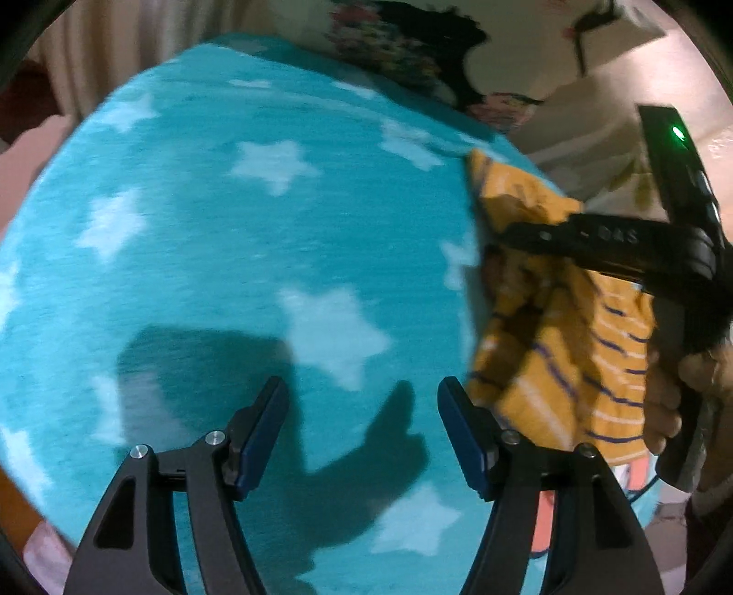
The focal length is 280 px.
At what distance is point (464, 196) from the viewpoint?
0.690ft

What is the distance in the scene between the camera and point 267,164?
0.516 ft

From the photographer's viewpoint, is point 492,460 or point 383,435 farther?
point 383,435

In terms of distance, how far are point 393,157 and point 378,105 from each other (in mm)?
76

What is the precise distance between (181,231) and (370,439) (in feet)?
0.49

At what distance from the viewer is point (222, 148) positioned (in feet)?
0.49

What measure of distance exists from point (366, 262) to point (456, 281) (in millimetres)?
63

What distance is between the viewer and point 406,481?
129 mm

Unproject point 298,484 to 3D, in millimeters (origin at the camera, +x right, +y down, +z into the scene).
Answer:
(-31, 86, 112)

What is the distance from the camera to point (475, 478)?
68 millimetres

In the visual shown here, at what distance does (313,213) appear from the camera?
0.517ft

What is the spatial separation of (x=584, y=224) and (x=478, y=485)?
136mm

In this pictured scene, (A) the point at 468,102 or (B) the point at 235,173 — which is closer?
(B) the point at 235,173

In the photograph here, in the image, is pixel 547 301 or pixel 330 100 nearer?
pixel 547 301

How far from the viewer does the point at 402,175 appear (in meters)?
0.19

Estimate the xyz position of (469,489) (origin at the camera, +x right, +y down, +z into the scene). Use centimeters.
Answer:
(6.6, 11.3, 13.8)

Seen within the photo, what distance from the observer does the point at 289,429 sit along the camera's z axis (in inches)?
4.73

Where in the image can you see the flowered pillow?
[398,41]
